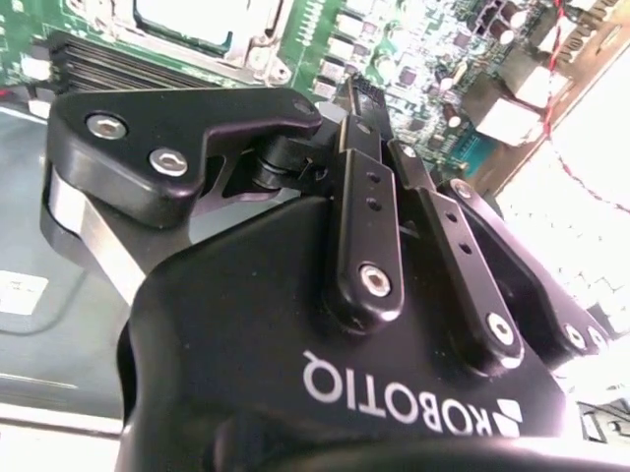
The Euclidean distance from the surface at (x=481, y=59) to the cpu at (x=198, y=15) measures 13.0cm.
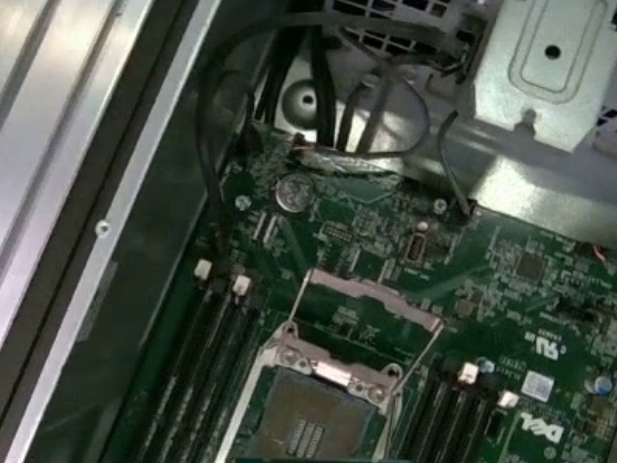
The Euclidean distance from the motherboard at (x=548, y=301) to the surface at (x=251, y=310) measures 14.6cm.
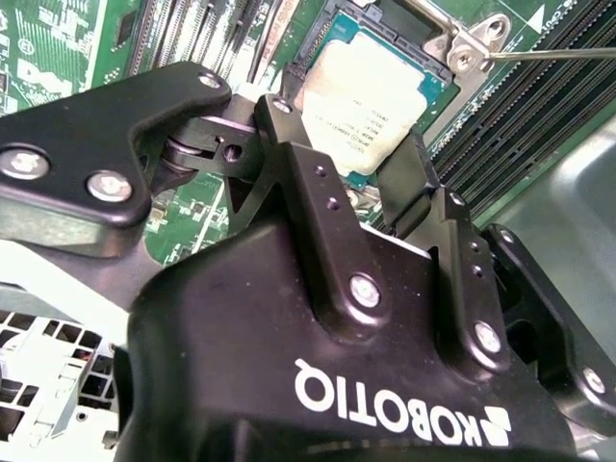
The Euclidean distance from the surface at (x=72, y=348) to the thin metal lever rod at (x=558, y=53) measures 27.2cm.
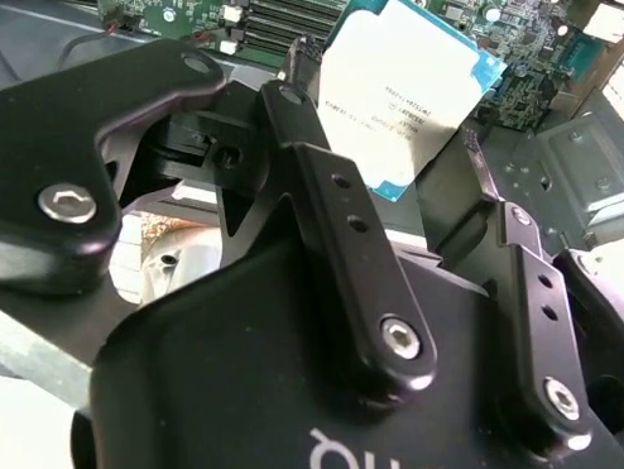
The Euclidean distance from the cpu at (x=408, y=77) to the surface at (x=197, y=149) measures 5.9cm.
